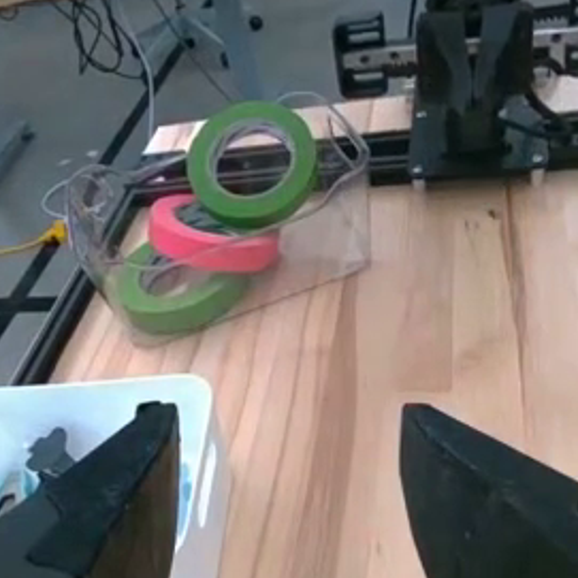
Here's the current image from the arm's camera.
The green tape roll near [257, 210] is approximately 12 centimetres in width.
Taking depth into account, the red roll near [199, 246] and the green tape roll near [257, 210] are 6 centimetres apart.
